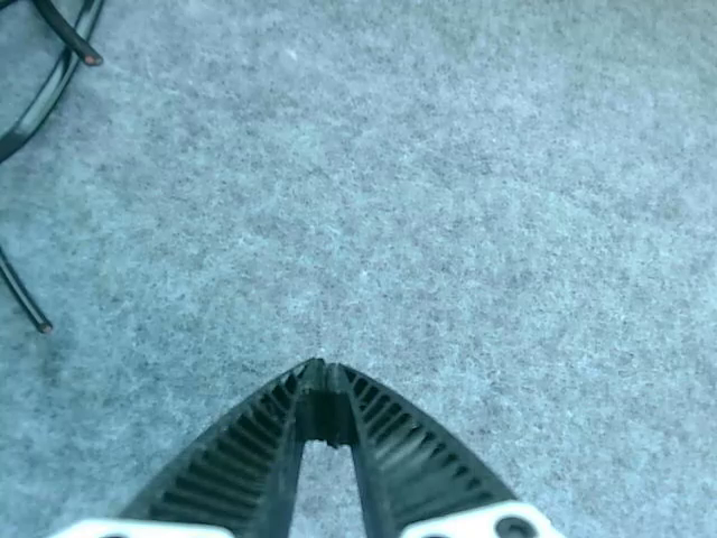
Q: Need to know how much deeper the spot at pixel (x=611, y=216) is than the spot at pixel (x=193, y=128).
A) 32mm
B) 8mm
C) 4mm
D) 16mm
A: A) 32mm
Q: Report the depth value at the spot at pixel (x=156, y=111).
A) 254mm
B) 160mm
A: B) 160mm
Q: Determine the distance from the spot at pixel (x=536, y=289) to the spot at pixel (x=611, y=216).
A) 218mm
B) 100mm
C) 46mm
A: C) 46mm
